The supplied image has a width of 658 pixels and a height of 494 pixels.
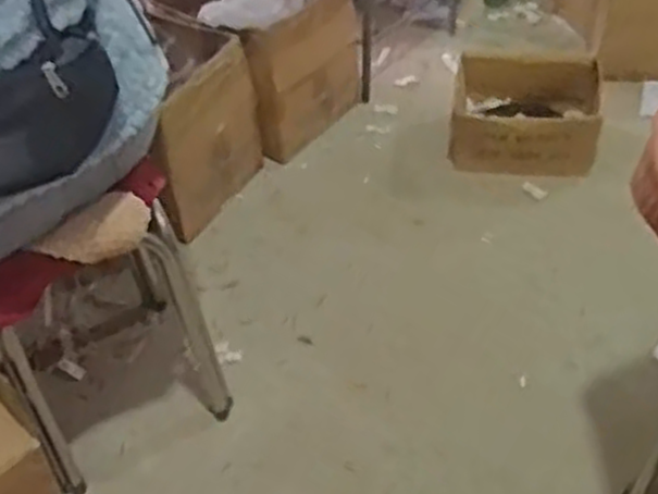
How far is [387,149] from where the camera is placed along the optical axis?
1.86 m

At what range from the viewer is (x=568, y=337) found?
1.50m

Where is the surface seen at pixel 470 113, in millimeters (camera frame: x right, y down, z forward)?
(289, -271, 1842)

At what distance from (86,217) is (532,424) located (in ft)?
2.51

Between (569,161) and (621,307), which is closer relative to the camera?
(621,307)

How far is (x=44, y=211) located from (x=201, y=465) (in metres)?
0.52

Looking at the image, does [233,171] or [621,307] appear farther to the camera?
[233,171]

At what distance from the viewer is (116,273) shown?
157.6cm

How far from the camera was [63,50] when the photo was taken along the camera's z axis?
2.948 ft

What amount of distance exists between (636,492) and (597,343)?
311mm

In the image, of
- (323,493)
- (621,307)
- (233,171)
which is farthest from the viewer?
(233,171)

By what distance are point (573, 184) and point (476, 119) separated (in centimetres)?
23.4

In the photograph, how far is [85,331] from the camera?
1485 mm

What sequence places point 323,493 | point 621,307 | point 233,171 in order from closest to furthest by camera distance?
1. point 323,493
2. point 621,307
3. point 233,171

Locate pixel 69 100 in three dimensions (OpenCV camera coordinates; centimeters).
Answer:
(-27.3, -15.1, 90.0)

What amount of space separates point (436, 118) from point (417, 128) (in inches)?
2.38

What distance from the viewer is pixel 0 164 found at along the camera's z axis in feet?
2.83

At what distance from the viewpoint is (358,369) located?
4.747 feet

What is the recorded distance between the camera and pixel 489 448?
52.51 inches

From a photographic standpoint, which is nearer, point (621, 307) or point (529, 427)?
point (529, 427)

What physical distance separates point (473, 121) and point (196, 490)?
0.96 m

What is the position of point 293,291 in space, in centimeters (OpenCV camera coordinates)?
(-6.8, 8.3, 157.0)

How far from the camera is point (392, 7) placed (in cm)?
225.2
